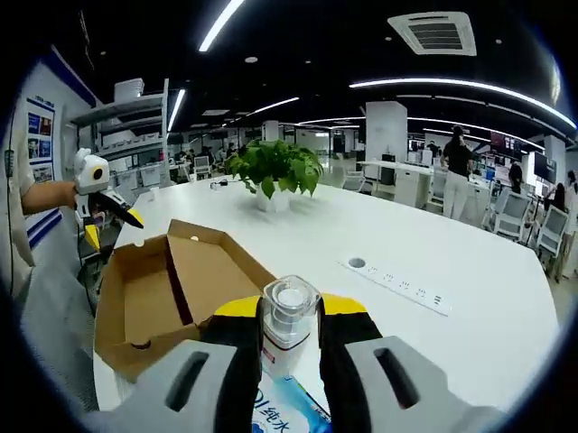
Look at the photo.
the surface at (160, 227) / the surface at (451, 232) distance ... 111.6 cm.
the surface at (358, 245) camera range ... 49.5 cm.
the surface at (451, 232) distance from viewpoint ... 51.5 cm.
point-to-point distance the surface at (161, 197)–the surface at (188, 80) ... 328.5 cm.
